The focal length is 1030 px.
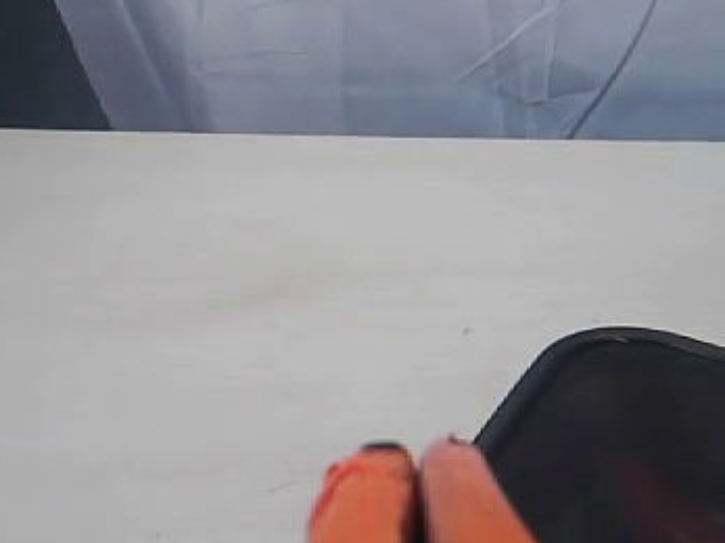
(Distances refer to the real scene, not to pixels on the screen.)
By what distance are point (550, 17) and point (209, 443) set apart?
0.453 metres

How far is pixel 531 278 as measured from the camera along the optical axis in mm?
542

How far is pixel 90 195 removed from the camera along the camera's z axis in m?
0.611

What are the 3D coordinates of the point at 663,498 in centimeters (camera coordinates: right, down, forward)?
(10.7, 8.1, 36.6)

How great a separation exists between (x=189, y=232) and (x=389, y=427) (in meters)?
0.196

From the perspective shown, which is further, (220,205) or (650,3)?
(650,3)

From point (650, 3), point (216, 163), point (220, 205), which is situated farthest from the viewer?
point (650, 3)

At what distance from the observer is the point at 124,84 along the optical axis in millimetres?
808

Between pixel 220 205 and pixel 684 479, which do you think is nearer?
pixel 684 479

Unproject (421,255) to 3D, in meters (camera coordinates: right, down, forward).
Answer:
(0.032, -0.009, 0.560)

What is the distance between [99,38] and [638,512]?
586 millimetres

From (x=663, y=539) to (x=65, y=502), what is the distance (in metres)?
0.221

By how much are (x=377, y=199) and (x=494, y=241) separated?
0.081 meters

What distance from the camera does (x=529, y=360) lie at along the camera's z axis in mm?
480

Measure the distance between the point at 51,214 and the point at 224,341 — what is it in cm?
16.4

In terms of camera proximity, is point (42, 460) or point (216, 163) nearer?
point (42, 460)

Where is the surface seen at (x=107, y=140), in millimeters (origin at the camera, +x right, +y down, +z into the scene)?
(-165, -85, 673)

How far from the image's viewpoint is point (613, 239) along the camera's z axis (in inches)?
22.93

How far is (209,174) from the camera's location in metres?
0.637

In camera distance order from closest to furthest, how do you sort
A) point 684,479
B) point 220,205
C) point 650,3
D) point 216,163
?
point 684,479 → point 220,205 → point 216,163 → point 650,3

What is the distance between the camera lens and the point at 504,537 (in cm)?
9.3

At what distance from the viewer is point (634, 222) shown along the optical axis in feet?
1.970

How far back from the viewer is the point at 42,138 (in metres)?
0.673
